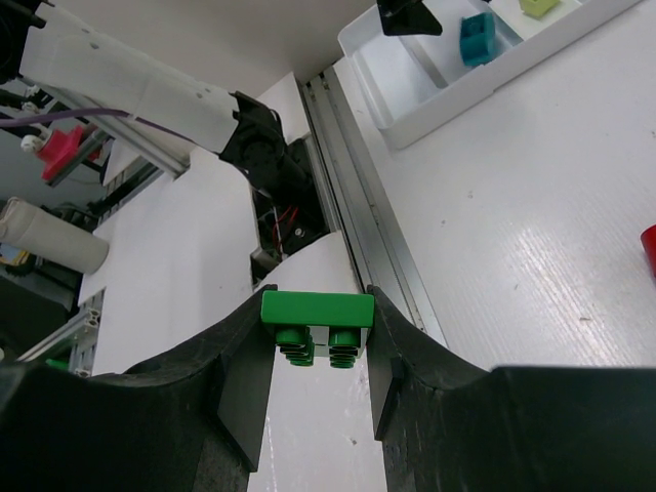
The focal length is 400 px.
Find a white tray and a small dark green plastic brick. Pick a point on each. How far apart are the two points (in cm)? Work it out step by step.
White tray: at (417, 84), depth ~ 54.0 cm
Small dark green plastic brick: at (283, 308), depth ~ 11.4 cm
Difference across the image ~ 26.3 cm
Depth difference = 54.0 - 11.4 = 42.6 cm
Total distance = sqrt(difference across the image**2 + depth difference**2) = sqrt(26.3**2 + 42.6**2) = 50.1 cm
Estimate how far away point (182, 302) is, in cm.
61.4
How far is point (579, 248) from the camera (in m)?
0.34
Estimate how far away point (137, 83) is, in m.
0.38
